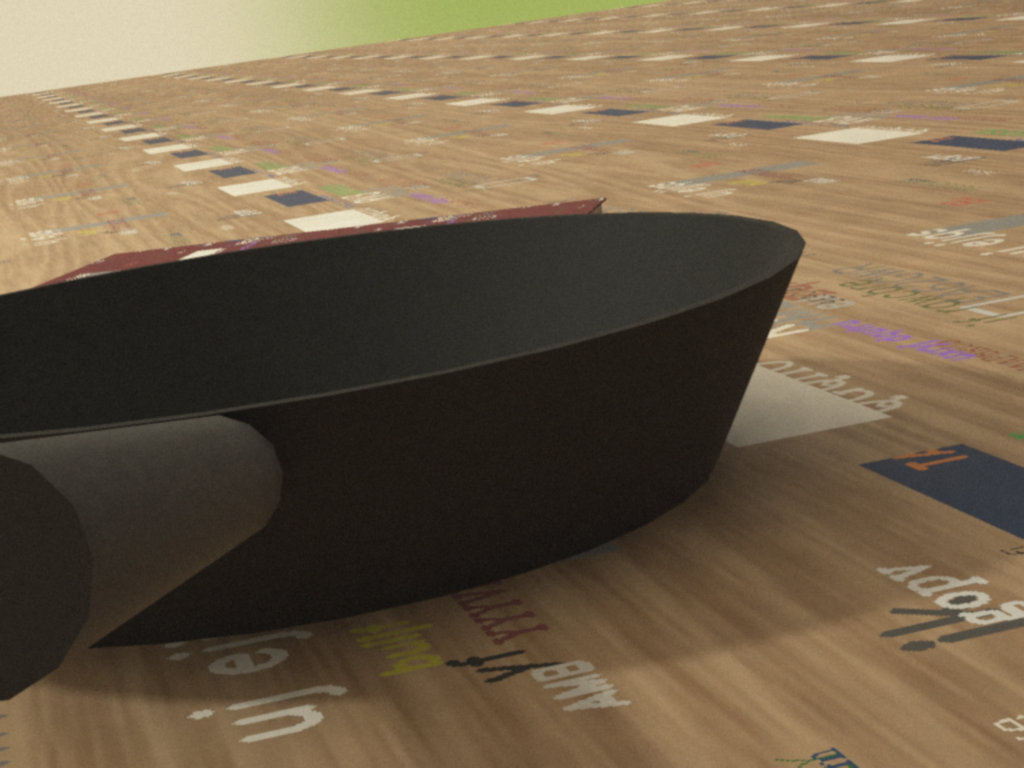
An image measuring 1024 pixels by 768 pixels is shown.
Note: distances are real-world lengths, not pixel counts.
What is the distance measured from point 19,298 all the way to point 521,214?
320mm

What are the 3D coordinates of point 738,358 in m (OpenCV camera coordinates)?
(0.044, -0.005, 0.408)

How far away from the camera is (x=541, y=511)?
0.38 meters

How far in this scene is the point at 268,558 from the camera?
1.188 ft

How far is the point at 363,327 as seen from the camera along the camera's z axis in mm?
563

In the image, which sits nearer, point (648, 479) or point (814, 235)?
point (648, 479)

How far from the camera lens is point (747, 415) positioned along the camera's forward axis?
0.49 meters

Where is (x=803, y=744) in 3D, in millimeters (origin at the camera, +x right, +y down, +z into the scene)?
(40, 49, 286)

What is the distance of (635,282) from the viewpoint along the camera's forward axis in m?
0.52

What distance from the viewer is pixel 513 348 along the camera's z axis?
544mm

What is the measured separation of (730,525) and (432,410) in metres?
0.08

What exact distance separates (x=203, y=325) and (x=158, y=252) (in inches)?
12.89

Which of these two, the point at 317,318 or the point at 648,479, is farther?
the point at 317,318

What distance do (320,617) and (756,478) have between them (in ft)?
0.35

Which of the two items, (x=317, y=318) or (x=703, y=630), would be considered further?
(x=317, y=318)

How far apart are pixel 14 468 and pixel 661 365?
217mm

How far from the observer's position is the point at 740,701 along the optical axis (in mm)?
306

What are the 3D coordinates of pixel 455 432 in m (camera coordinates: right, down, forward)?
(-0.010, 0.008, 0.357)

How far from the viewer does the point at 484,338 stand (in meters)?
0.55

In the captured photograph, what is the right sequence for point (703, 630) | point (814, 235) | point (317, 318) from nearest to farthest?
point (703, 630), point (317, 318), point (814, 235)

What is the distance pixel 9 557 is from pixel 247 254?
0.40m

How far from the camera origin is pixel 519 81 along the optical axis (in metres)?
2.23

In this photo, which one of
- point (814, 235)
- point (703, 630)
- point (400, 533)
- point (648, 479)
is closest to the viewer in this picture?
point (703, 630)
